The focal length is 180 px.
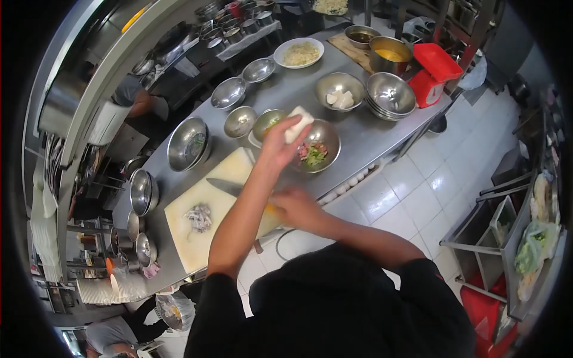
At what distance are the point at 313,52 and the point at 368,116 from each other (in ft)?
1.18

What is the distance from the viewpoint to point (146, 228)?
665 millimetres

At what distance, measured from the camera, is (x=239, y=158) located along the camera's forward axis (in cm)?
61.2

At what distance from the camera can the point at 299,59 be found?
2.024 ft

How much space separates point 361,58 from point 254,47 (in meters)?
1.51

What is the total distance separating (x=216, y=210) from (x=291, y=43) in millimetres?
764

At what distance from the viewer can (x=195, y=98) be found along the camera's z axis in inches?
66.00

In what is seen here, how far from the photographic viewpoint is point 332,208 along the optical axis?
1382mm

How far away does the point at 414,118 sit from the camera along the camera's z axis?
537mm

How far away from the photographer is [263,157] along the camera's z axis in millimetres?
356

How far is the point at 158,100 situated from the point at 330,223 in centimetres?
128.2

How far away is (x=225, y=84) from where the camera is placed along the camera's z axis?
660mm

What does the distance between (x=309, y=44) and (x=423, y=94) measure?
19.79 inches

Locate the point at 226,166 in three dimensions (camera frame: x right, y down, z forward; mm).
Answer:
(-234, -55, 622)

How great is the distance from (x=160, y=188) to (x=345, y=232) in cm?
81.8

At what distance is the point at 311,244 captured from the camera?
45.94 inches

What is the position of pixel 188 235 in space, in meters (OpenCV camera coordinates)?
(-0.386, 0.199, 0.583)

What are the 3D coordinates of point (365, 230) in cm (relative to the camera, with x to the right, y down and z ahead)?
(14.6, 9.6, 33.2)
